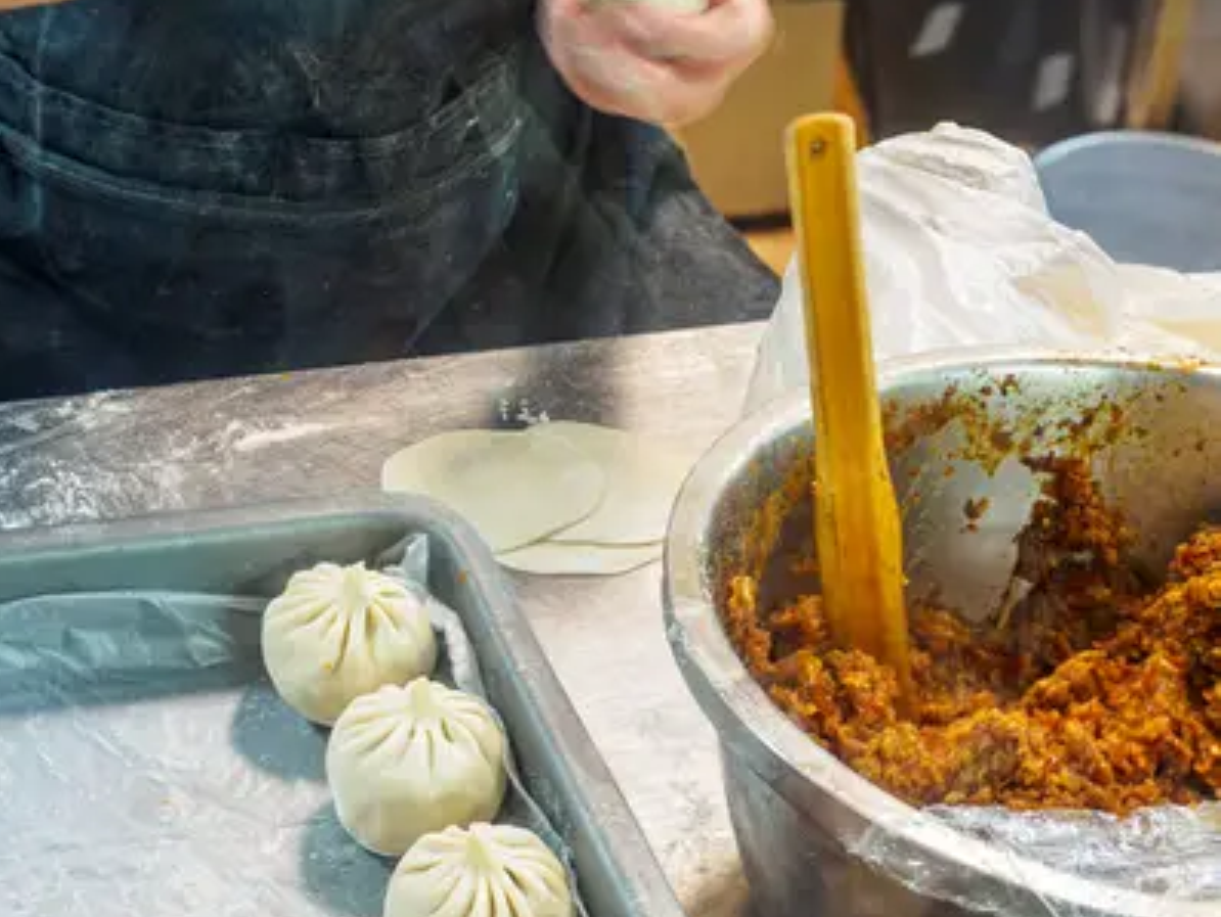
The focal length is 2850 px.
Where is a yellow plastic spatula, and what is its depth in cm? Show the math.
Position in the image: (845, 400)
Endpoints: (814, 118), (906, 694)
Size in the image = √((906 - 814)² + (694 - 118)²) = 583 px
True size ≈ 18.5 cm
Distance = focal length × true size / size in the image = 2850 × 18.5 / 583 = 90.4 cm
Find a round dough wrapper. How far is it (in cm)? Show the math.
Position in the image: (501, 483)
Endpoints: (385, 467), (602, 495)
Size in the image = √((602 - 385)² + (495 - 467)²) = 219 px
True size ≈ 8.5 cm
Distance = focal length × true size / size in the image = 2850 × 8.5 / 219 = 110.6 cm
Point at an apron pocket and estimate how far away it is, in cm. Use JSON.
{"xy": [216, 259], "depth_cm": 125.3}
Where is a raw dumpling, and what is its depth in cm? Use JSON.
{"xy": [477, 912], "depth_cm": 85.9}
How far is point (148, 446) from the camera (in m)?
1.129
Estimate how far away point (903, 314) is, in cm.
108.0
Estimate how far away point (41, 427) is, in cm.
113.5
